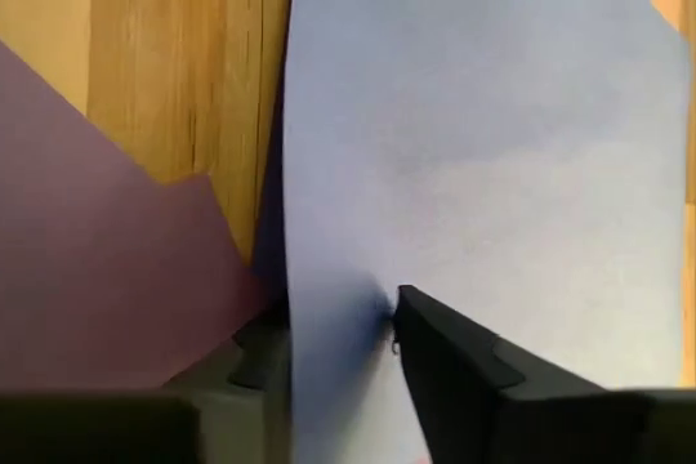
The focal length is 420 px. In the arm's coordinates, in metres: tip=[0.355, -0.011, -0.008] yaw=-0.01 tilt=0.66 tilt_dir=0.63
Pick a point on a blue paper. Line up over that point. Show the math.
Blue paper: pixel (482, 169)
Where the gripper would land: (330, 300)
Gap right in the picture ≈ 0.071 m
Gap up in the picture ≈ 0.044 m
Picture right, in the arm's axes = (cos(yaw), sin(yaw)) = (cos(-0.01), sin(-0.01)) = (1.000, -0.010)
Picture up, in the arm's axes = (-sin(yaw), cos(yaw)) = (0.010, 1.000)
Move = gap right × picture right + gap up × picture up = 0.071 × (1.000, -0.010) + 0.044 × (0.010, 1.000) = (0.071, 0.043) m
Goal = tip + move = (0.355, -0.011) + (0.071, 0.043) = (0.426, 0.032) m
Distance to move = √(0.071² + 0.043²) = 0.083 m
Lined up before the move (within 0.02 m)? 0.083 ≥ 0.02, so no
